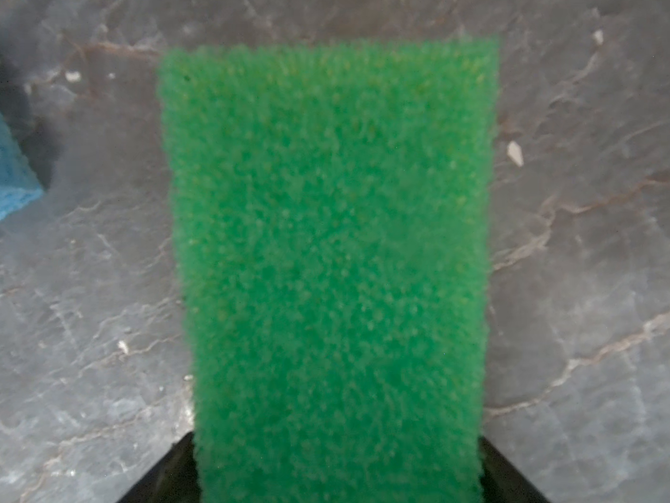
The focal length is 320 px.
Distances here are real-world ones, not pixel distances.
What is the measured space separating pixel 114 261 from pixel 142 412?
0.140 ft

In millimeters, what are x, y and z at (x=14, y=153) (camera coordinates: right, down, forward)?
(-81, -23, 82)

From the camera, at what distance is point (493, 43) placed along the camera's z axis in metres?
0.08

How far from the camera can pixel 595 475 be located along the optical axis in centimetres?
9.6

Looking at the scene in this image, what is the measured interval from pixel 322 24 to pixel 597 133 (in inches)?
3.04

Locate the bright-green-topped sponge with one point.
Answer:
(327,250)

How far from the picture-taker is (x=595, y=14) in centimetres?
8.4

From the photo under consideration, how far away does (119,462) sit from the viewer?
0.310 feet

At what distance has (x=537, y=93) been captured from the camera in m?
0.09

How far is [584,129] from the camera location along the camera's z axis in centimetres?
8.7

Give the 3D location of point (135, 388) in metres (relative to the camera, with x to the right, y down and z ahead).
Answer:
(-0.058, 0.038, 0.092)

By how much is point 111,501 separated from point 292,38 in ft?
0.45

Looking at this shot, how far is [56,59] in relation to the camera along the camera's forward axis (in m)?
0.08

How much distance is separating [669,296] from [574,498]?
63mm

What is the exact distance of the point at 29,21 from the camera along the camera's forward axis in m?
0.08
